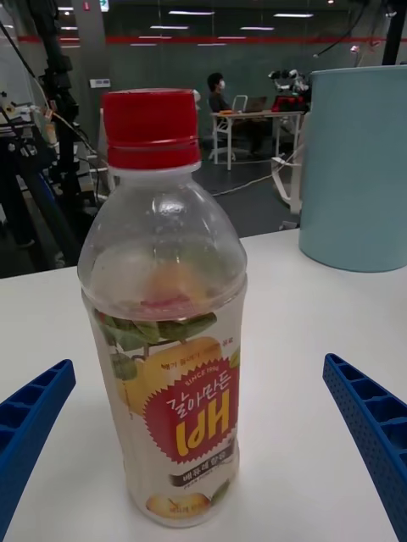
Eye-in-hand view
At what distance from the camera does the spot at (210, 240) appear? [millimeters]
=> ~114 mm
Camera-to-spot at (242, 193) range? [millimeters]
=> ~4042 mm
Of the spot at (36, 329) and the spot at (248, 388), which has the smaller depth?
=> the spot at (248, 388)
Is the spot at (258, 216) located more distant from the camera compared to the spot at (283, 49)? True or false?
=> false
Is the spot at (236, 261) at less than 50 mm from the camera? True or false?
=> false
